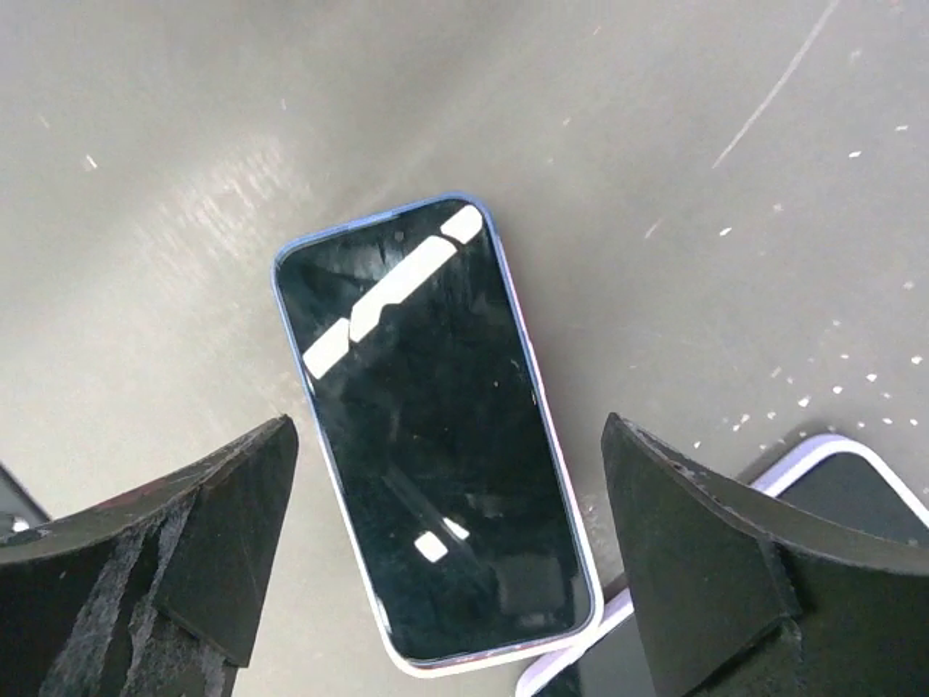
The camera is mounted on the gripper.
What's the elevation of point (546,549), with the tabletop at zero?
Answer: about 1.8 cm
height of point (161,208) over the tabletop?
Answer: about 0.0 cm
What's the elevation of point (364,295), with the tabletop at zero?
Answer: about 1.9 cm
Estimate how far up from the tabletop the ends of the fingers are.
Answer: about 4.9 cm
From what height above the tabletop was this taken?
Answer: about 19.6 cm
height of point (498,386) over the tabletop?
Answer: about 2.0 cm
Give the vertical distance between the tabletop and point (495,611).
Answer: about 1.7 cm
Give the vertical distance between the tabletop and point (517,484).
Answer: about 1.9 cm
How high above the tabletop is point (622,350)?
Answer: about 0.0 cm
